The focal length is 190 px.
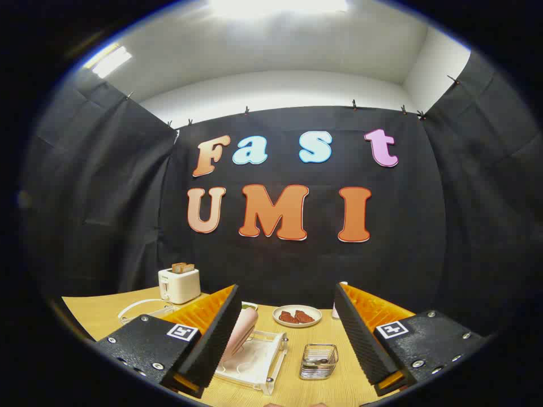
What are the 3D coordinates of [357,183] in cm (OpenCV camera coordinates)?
(41.9, -11.7, 84.0)

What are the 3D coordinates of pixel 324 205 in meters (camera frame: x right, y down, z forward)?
(0.249, 0.010, 0.850)

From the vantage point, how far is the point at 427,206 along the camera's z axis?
2.295 feet

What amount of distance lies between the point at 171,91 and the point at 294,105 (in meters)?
2.023

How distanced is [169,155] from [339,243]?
130.0cm

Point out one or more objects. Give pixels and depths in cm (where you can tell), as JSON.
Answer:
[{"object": "wooden table", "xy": [315, 390]}, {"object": "small wire basket", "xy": [318, 362]}, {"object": "toaster", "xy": [179, 285], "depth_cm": 59.5}, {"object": "dish rack", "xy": [253, 362]}]

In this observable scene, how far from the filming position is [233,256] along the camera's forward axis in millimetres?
888

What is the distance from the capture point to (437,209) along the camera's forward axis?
2.221ft

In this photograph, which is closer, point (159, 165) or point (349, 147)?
point (349, 147)

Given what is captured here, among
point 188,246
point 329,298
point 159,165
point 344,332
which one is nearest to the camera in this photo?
point 344,332

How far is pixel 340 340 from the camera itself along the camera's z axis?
37.3cm

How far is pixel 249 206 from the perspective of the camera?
0.947m

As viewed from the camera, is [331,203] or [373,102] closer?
[331,203]

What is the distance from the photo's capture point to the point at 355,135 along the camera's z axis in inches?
36.31

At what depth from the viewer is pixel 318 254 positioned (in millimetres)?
789

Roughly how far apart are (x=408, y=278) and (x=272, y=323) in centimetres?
66.3

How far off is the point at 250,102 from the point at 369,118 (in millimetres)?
950

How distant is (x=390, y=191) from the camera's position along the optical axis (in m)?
0.782
